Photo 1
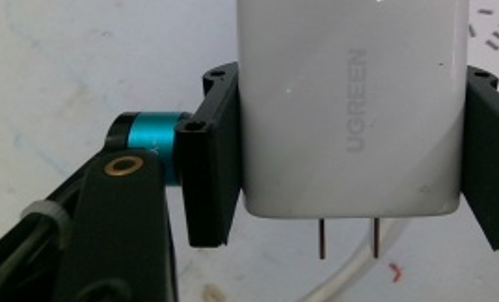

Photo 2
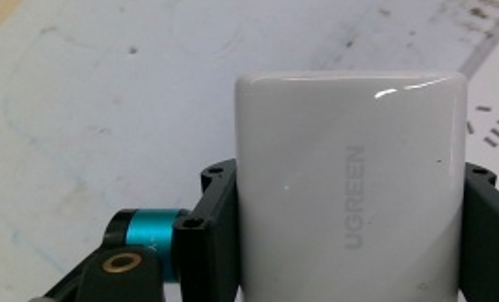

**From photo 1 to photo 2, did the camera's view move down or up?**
up

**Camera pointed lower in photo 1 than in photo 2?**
yes

